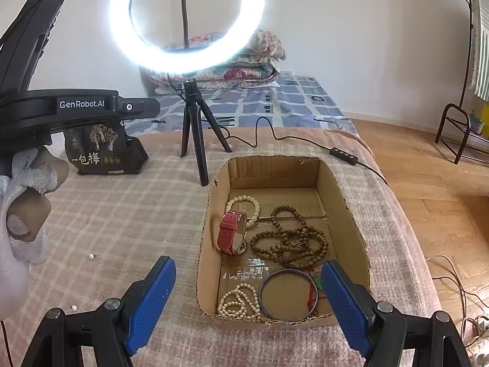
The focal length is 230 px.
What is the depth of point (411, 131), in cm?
144.0
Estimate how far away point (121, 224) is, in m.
0.353
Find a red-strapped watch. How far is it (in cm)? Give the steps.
Position in the image: (232, 225)
Edge pixels: (231, 255), (232, 211)
Apparent size = √((232 − 231)² + (255 − 211)²) = 44 px
Physical size ≈ 5.5 cm
Distance = focal length × physical size ÷ apparent size = 230 × 5.5 ÷ 44 = 28.8 cm
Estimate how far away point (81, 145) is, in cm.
44.9
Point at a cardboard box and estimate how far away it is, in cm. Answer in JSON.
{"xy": [303, 184], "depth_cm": 39.1}
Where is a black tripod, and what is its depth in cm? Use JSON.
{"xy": [194, 101], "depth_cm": 39.4}
